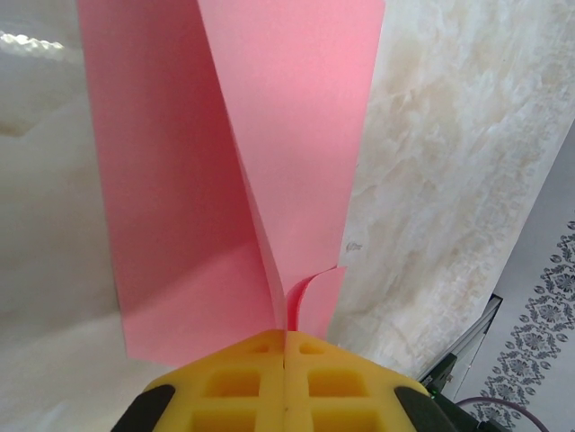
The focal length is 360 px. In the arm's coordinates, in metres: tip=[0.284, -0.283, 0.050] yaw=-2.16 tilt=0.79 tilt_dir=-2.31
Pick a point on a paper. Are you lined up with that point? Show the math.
Paper: pixel (226, 216)
Spot straight below the gripper: (214, 288)
Gap right in the image: about 0.008 m
Gap up in the image: about 0.024 m
Image right, in the arm's axes = (cos(yaw), sin(yaw)) = (cos(-2.16), sin(-2.16)) = (-0.556, -0.831)
Image up, in the arm's axes = (-sin(yaw), cos(yaw)) = (0.831, -0.556)
Move = gap right * image right + gap up * image up = 0.008 * (-0.556, -0.831) + 0.024 * (0.831, -0.556) = (0.015, -0.020) m
Goal = tip + move = (0.284, -0.283) + (0.015, -0.020) = (0.299, -0.303) m
Length of the move = sqrt(0.015^2 + (-0.020)^2) = 0.025 m
Lined up (within 0.02 m)? 0.025 >= 0.02, so no
